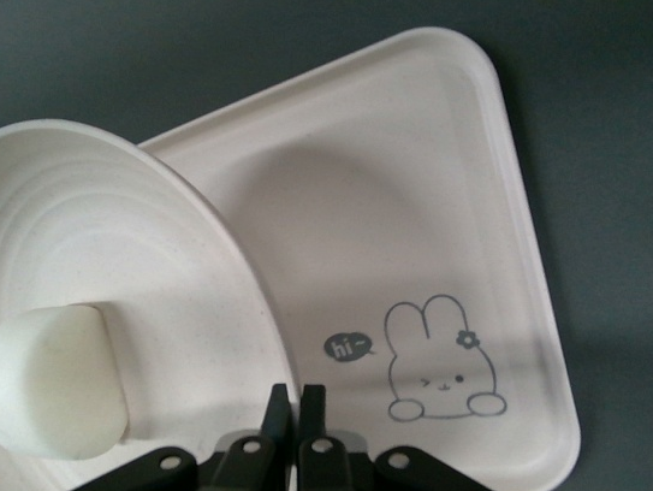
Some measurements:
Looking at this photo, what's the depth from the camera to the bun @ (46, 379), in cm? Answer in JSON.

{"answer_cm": 15.4}

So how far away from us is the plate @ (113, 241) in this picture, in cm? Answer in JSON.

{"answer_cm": 17.3}

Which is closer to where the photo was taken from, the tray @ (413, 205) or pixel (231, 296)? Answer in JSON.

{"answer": "pixel (231, 296)"}

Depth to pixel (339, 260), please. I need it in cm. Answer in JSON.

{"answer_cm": 23.8}

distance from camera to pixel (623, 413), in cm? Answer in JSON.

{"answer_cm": 20.2}

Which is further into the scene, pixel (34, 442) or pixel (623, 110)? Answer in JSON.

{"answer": "pixel (623, 110)"}

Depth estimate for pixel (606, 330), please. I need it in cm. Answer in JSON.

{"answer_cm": 20.1}

